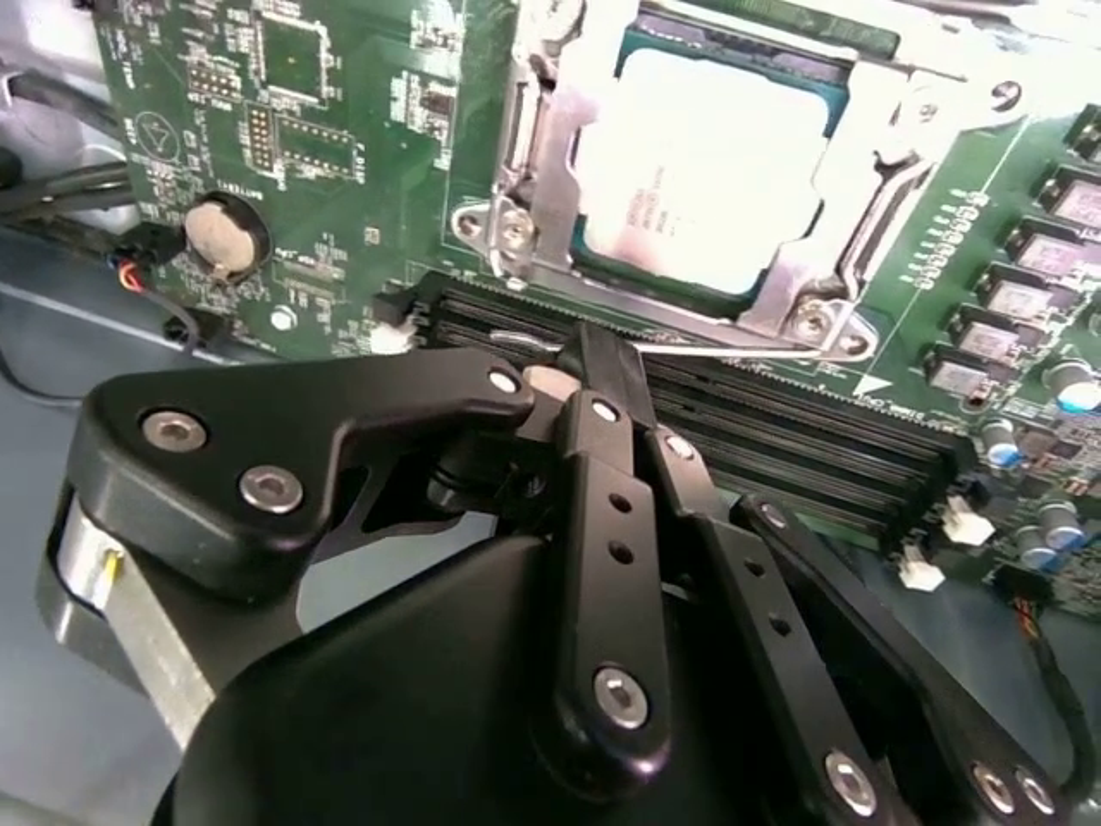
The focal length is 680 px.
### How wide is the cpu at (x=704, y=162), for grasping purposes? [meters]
0.048 m, roughly.

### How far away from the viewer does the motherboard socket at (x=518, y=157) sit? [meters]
I'd say 0.145 m.

